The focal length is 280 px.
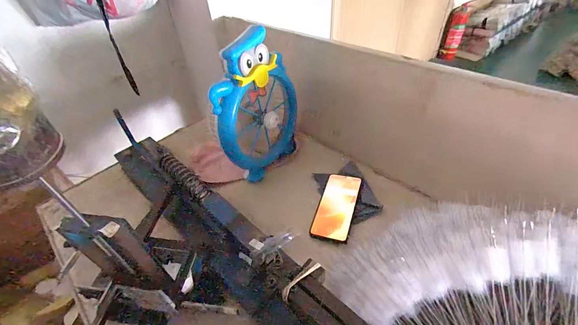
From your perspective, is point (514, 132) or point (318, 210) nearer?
point (514, 132)

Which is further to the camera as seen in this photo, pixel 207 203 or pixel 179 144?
pixel 179 144

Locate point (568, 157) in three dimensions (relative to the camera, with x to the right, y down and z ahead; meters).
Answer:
(0.405, -0.008, 0.405)

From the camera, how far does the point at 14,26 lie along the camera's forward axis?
0.676 metres

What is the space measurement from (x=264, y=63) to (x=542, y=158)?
1.622ft

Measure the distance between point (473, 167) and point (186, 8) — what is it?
102.5cm

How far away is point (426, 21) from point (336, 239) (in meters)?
2.480

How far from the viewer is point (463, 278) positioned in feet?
1.087

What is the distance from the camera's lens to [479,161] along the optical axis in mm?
495

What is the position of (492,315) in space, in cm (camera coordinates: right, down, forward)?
(23.9, 18.0, 33.0)

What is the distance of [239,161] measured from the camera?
62.2cm

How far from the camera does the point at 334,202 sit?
23.08 inches

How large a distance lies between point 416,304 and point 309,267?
0.467ft

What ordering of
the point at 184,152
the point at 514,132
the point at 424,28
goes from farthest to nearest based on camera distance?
the point at 424,28 → the point at 184,152 → the point at 514,132

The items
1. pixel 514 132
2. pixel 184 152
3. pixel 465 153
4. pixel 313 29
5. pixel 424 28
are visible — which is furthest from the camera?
pixel 424 28

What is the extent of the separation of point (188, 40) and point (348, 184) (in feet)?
2.858

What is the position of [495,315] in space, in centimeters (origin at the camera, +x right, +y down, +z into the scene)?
(24.3, 18.0, 32.9)

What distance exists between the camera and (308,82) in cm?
71.4

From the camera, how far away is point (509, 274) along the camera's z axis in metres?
0.315

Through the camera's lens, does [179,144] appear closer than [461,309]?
No

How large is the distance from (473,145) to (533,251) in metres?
0.236

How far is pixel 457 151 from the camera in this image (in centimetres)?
51.5

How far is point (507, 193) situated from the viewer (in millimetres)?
470
